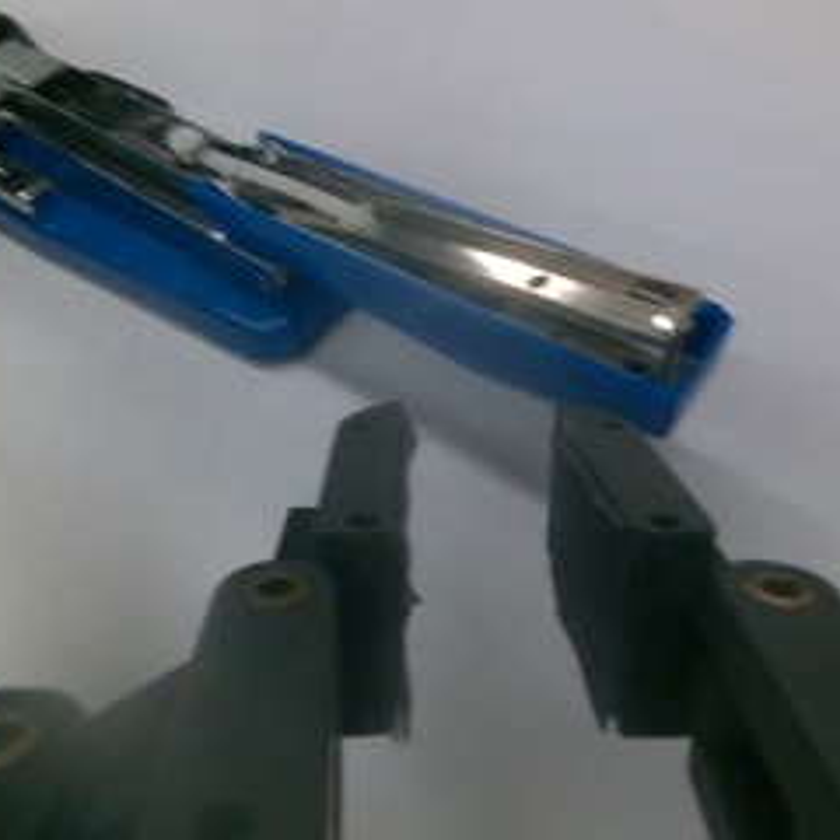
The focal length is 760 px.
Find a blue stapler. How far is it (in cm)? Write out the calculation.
Position in the image: (257, 236)
Endpoints: (268, 359), (346, 164)
Apparent span = √((346 - 268)² + (359 - 164)²) = 210 px
Physical span ≈ 4.6 cm
Distance from the camera = focal length · physical span / apparent span = 760 · 4.6 / 210 = 16.6 cm
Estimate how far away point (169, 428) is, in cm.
16.7
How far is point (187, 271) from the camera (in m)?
0.181
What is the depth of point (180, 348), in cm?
18.1
